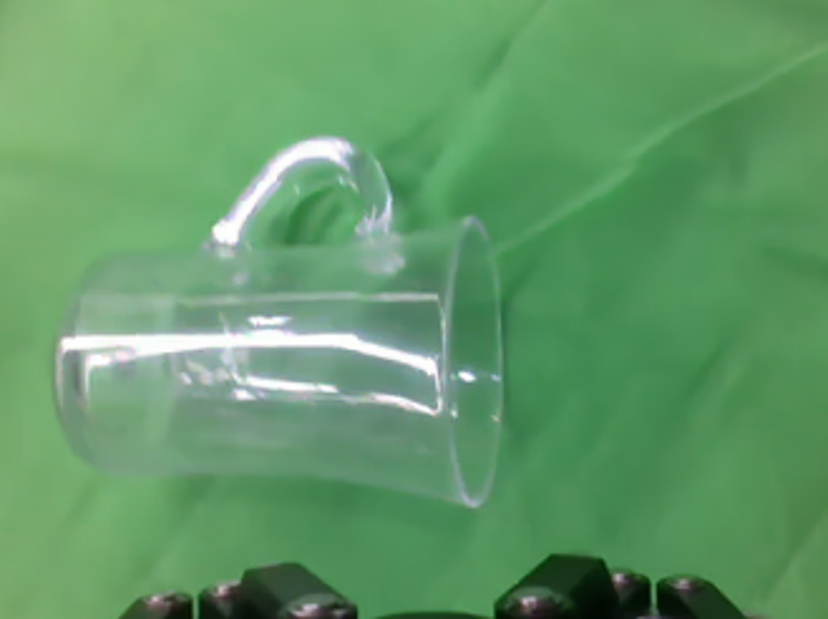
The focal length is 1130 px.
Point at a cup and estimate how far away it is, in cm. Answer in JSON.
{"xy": [268, 358], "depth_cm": 33.8}
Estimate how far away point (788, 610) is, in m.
0.385
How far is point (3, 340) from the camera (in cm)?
42.9
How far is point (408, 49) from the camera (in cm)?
41.0
